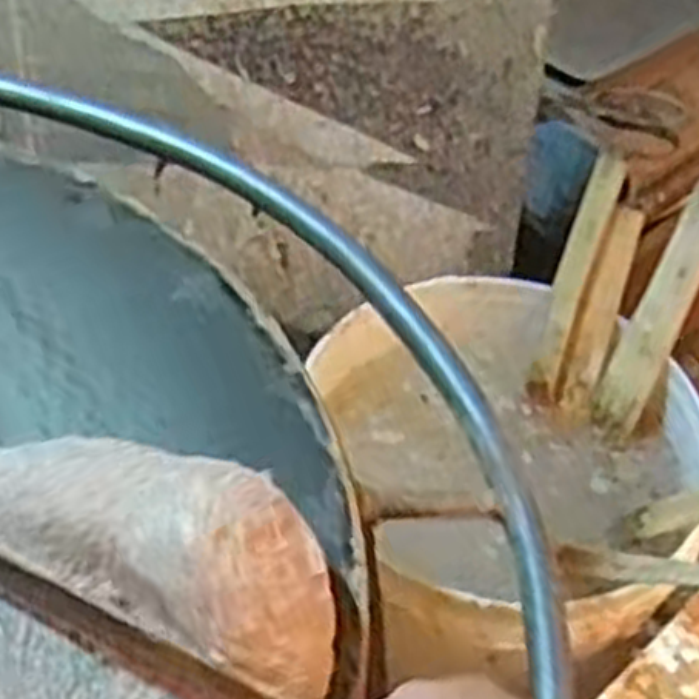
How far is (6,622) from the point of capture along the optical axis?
0.49 meters

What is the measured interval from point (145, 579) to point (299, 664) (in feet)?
0.22

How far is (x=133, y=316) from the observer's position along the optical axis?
61.4 centimetres

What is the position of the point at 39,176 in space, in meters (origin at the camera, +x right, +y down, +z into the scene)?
(-0.176, -0.099, 0.685)

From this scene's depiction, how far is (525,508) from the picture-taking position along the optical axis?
583mm

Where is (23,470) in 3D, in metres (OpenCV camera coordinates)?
(-0.131, 0.049, 0.488)

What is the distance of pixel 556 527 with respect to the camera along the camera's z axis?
32.89 inches

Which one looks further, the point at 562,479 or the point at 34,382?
the point at 562,479

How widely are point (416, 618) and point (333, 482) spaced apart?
8.61 inches

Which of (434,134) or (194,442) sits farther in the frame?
(434,134)

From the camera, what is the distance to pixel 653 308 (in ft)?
2.80

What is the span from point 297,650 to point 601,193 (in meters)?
0.51

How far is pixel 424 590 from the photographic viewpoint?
0.73 meters

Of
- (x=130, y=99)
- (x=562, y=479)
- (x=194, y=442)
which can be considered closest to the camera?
(x=194, y=442)

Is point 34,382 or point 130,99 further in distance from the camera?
point 130,99

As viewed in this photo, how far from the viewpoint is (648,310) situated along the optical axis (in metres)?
0.86

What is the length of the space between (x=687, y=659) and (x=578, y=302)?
11.03 inches

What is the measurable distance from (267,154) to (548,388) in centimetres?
30.8

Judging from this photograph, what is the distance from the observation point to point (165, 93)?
962 millimetres

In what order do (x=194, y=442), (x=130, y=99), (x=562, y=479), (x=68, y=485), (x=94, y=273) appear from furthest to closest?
(x=130, y=99)
(x=562, y=479)
(x=94, y=273)
(x=194, y=442)
(x=68, y=485)

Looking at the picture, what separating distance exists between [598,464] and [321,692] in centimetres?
43.9

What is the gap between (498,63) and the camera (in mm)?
946

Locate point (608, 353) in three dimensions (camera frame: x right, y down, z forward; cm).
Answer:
(18.9, 0.3, 87.5)
